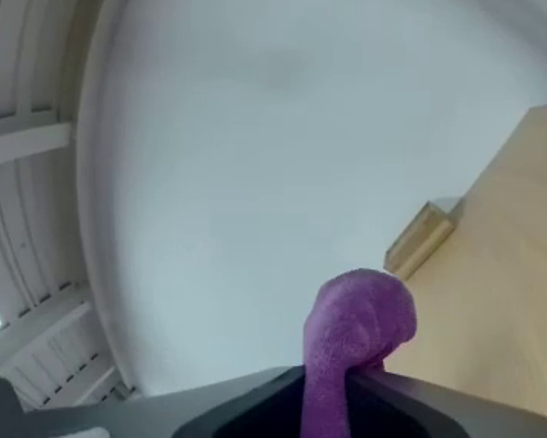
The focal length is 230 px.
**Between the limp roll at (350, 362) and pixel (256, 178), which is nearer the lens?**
limp roll at (350, 362)

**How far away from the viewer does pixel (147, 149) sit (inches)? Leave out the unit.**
39.6

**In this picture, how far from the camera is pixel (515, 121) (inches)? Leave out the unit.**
15.4

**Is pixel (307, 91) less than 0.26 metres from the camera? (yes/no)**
no

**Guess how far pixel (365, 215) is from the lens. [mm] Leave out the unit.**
671

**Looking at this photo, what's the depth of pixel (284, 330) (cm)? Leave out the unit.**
99.0

